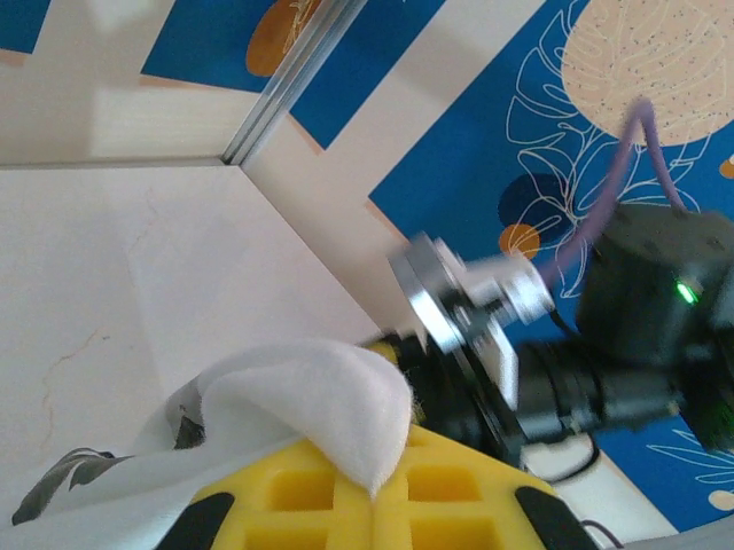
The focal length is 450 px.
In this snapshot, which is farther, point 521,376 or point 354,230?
point 354,230

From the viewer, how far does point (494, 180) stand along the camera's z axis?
2.267 ft

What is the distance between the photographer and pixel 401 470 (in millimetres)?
70

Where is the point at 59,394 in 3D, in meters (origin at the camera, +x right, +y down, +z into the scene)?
(-0.254, 0.099, 0.368)

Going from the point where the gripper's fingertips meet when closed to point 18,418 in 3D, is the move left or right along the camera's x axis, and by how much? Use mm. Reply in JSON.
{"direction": "left", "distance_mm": 266}

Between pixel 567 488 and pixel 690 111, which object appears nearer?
pixel 690 111

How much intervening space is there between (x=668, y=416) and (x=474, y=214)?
1.654 ft

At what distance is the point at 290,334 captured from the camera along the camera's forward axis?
2.001ft

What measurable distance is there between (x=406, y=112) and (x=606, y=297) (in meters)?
0.571

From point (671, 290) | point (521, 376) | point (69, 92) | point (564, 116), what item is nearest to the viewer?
point (671, 290)

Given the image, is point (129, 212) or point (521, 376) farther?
point (129, 212)

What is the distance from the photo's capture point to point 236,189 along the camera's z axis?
75.8 cm

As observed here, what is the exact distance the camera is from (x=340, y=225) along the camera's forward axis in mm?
806

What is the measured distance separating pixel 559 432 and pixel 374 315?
599mm

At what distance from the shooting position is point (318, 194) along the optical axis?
809 millimetres

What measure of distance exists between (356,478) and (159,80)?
63.0 cm

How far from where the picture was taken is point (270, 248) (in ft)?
2.322

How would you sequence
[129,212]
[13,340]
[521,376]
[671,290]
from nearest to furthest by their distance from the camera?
[671,290], [521,376], [13,340], [129,212]

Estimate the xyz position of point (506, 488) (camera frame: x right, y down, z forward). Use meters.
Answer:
(0.020, 0.031, 0.064)

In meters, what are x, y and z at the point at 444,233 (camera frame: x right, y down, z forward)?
(0.126, -0.068, 0.741)

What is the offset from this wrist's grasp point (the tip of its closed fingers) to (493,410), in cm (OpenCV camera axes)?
(5.7, 2.9, 11.6)

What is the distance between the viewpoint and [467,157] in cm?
69.9

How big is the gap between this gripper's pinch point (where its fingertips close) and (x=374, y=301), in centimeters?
72.4

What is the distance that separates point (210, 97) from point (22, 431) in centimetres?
50.7

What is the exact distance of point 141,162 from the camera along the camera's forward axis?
25.93 inches

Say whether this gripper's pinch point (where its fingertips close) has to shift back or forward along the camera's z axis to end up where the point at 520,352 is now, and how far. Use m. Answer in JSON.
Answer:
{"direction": "forward", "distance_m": 0.154}

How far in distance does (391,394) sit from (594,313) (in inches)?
7.08
